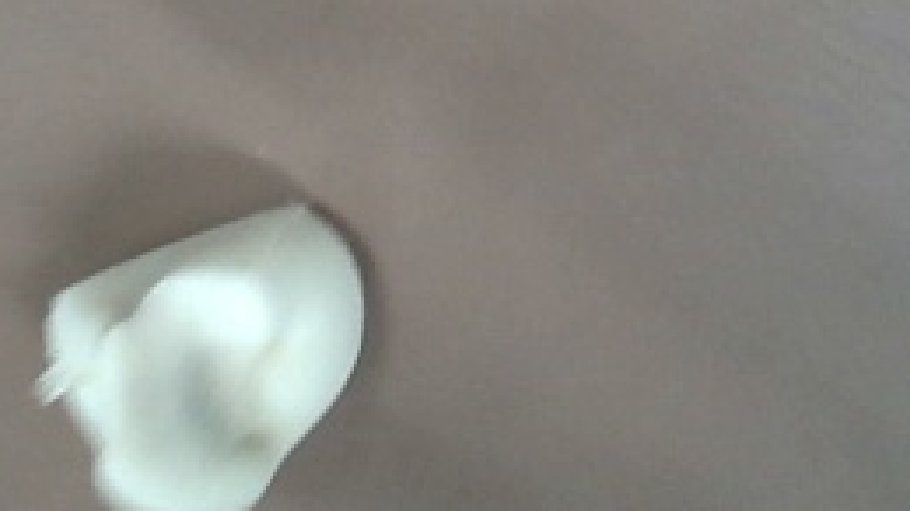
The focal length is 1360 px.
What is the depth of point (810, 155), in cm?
24.7
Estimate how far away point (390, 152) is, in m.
0.25
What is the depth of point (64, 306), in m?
0.26
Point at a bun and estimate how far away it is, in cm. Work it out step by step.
Pixel: (211, 355)
Edge pixels: (81, 433), (366, 315)
Span in the image = sqrt((366 - 81)^2 + (433 - 315)^2) = 308 px
Real span ≈ 5.7 cm
Distance = focal length * real span / span in the image = 1360 * 5.7 / 308 = 25.2 cm
